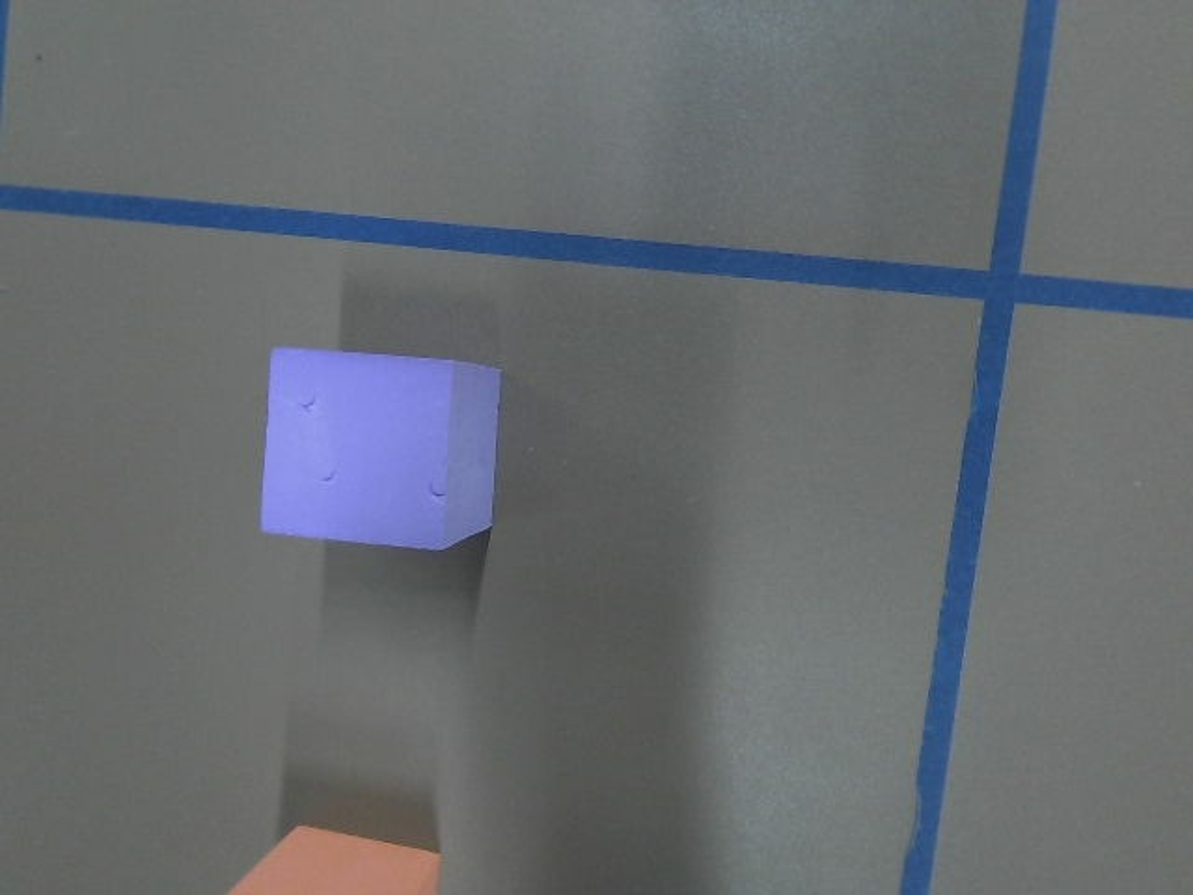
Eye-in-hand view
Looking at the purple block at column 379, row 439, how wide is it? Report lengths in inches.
About 3.1 inches.
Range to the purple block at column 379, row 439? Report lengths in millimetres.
About 272 millimetres.
